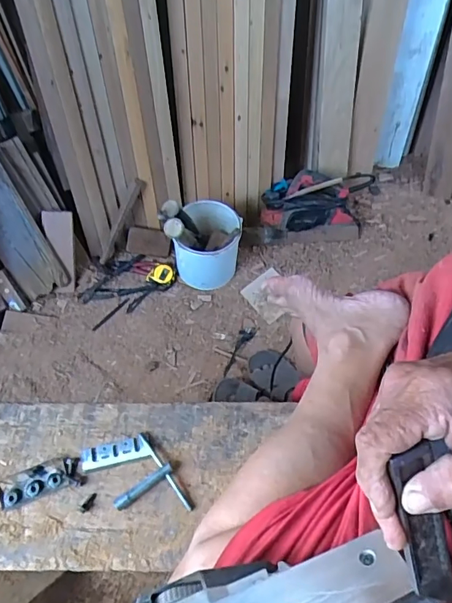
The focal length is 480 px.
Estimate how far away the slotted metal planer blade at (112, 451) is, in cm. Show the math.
Edge pixels: (80, 463), (149, 444)
True size: about 8.7 cm
Size in pixels = sqrt((149 - 80)^2 + (463 - 444)^2) = 72 px
Depth = focal length * true size / size in pixels = 480 * 8.7 / 72 = 58.0 cm
